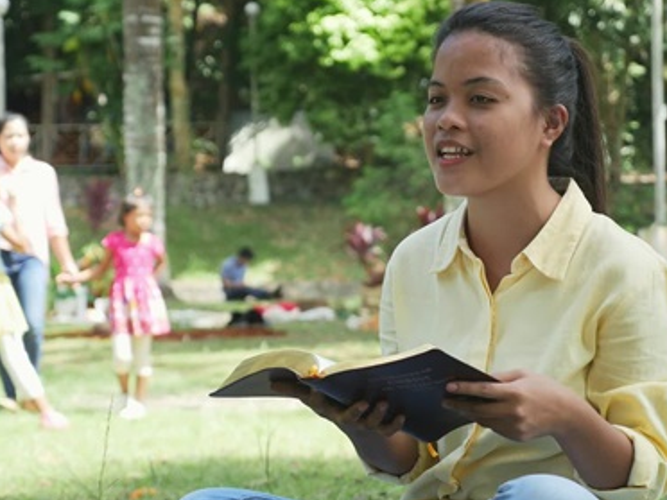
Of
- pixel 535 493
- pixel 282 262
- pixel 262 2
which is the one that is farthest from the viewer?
pixel 262 2

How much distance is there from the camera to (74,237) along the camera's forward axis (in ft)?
113

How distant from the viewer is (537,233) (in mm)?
3752

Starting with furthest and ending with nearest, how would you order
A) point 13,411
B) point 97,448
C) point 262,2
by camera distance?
1. point 262,2
2. point 13,411
3. point 97,448

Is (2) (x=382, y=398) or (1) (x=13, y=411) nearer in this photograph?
(2) (x=382, y=398)

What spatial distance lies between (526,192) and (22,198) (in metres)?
7.87

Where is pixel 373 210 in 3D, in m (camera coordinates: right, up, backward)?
(0.66, 0.65, -29.77)

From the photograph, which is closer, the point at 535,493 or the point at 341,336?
the point at 535,493

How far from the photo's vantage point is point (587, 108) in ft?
12.9

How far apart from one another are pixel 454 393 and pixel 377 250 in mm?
18286

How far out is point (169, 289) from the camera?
2586cm

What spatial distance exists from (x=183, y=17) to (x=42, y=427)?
28.8 m

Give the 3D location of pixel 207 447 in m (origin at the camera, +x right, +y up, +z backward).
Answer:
(-0.65, -1.02, -9.40)

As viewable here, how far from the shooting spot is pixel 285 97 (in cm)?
3898

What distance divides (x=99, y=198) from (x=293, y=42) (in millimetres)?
7406

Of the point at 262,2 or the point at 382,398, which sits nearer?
the point at 382,398

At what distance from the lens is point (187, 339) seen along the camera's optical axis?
18350 millimetres

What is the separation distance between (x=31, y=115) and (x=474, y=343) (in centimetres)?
4544

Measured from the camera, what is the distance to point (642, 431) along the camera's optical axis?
3497 mm

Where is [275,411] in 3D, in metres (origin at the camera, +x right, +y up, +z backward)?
(-0.37, -1.01, -11.43)

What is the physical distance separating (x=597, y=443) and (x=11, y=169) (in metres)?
8.46

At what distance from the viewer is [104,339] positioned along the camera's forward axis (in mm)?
18389

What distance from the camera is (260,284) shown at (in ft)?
103
